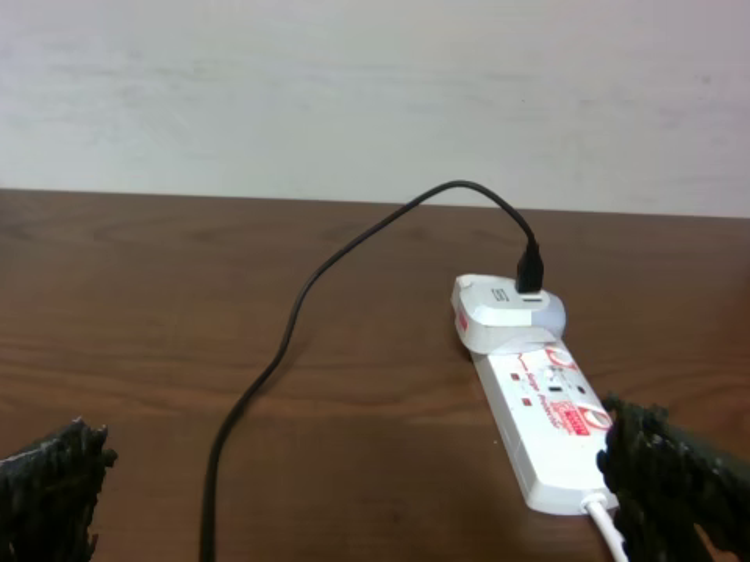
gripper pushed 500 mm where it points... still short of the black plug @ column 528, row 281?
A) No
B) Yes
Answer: A
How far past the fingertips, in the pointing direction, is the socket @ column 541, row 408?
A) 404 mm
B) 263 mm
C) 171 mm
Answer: C
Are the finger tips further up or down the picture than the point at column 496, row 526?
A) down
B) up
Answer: B
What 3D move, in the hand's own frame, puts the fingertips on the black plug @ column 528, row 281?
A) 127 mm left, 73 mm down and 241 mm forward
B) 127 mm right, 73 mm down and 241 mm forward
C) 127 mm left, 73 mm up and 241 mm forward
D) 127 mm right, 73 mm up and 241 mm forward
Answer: B
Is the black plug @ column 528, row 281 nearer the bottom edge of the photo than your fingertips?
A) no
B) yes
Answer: A
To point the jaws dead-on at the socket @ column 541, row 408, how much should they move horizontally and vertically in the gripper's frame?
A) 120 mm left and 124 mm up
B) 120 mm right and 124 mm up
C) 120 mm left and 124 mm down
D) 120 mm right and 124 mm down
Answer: D
